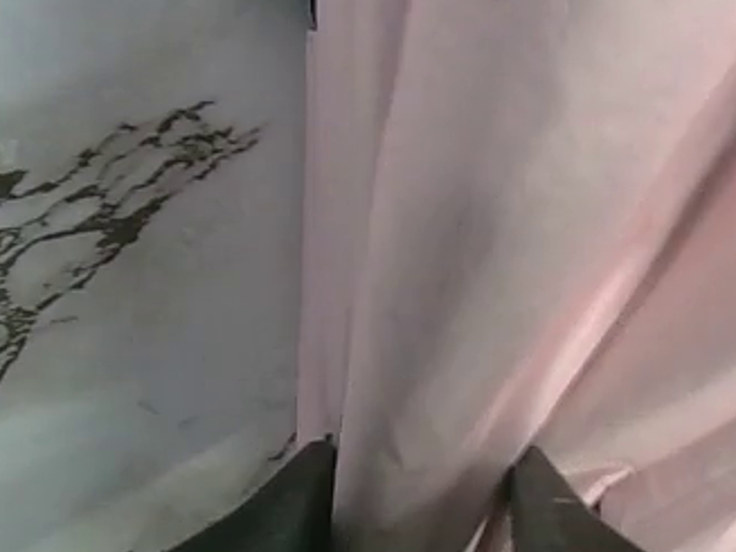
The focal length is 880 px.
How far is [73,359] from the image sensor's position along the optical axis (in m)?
0.140

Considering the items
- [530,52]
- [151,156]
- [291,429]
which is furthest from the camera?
[291,429]

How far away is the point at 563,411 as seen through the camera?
0.145m

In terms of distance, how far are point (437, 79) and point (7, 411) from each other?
0.080m

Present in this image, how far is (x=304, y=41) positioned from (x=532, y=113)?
0.044 m

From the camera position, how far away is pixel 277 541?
100 mm

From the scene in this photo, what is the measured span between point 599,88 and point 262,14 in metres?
0.054

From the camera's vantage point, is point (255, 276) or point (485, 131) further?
point (255, 276)

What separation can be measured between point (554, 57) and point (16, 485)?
0.338 ft

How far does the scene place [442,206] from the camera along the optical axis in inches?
4.82

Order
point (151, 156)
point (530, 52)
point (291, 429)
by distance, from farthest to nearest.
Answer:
point (291, 429)
point (151, 156)
point (530, 52)

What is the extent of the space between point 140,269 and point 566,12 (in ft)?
0.243

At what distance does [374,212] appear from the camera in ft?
0.413

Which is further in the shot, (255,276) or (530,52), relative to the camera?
(255,276)

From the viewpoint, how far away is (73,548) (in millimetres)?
148

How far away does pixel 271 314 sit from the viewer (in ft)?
0.510

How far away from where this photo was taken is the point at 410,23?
0.387 ft

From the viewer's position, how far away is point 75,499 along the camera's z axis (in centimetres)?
14.6

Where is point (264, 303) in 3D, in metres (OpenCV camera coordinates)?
(-0.017, 0.005, 0.154)

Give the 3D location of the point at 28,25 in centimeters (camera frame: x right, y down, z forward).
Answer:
(-4.5, -3.3, 12.5)

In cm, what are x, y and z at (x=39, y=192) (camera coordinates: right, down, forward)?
(-4.6, -1.1, 13.1)

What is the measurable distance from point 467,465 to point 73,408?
0.062 metres
